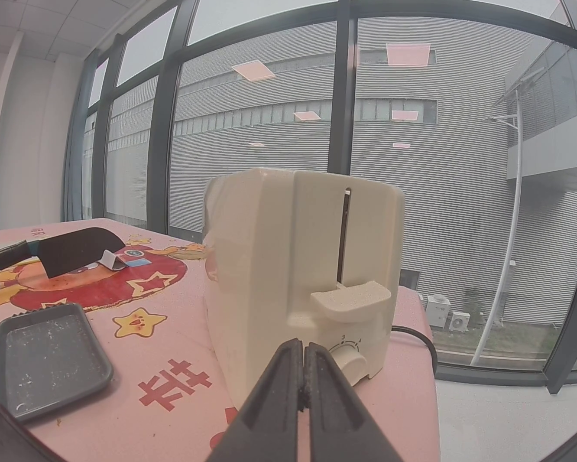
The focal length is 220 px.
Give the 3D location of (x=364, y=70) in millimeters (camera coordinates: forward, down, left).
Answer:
(951, -811, -375)

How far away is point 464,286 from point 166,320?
1.184m

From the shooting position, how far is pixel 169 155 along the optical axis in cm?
173.1

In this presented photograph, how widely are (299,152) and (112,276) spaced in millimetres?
1081

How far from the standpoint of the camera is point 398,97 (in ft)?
2.964

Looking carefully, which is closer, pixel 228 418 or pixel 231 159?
pixel 228 418

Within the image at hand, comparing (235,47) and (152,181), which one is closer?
(235,47)

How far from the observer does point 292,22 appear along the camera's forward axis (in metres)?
1.097

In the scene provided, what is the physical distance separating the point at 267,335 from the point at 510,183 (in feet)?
3.969

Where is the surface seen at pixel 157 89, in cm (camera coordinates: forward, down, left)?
(153.4, -115.8, 110.2)

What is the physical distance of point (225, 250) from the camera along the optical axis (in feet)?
0.446

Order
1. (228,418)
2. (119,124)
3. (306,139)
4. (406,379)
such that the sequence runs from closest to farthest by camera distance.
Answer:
(228,418)
(406,379)
(306,139)
(119,124)

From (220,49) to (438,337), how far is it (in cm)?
236.9

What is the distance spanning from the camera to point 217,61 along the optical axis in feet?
4.659

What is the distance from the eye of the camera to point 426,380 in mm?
155

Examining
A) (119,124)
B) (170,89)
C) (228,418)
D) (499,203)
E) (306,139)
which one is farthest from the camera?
(119,124)

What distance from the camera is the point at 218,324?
16.2cm

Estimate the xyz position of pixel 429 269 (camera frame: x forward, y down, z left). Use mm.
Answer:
(948, 185, -667)

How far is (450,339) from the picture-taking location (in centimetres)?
93.1

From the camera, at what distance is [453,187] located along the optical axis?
0.856 metres

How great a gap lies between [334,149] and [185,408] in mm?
1034

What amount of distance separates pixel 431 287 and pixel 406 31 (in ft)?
4.360

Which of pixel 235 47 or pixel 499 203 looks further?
pixel 235 47
